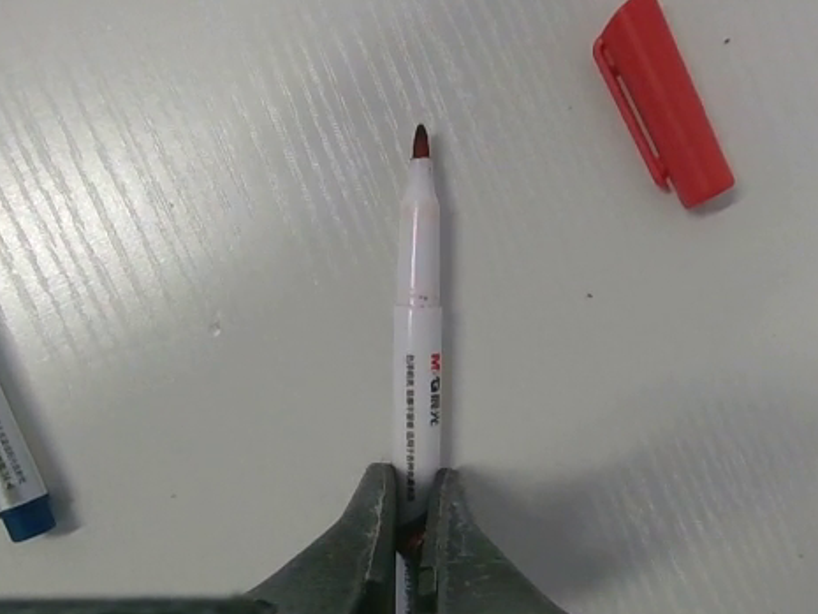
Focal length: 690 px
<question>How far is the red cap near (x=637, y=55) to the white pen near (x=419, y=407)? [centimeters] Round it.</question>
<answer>Estimated: 8 cm.</answer>
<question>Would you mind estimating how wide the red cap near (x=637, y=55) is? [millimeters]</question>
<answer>Probably around 14 mm.</answer>
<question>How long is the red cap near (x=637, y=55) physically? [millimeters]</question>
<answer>My estimate is 39 mm.</answer>
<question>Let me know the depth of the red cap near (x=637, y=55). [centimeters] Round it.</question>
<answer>13 cm, roughly.</answer>
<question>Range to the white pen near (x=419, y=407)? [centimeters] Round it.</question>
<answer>It's 14 cm away.</answer>
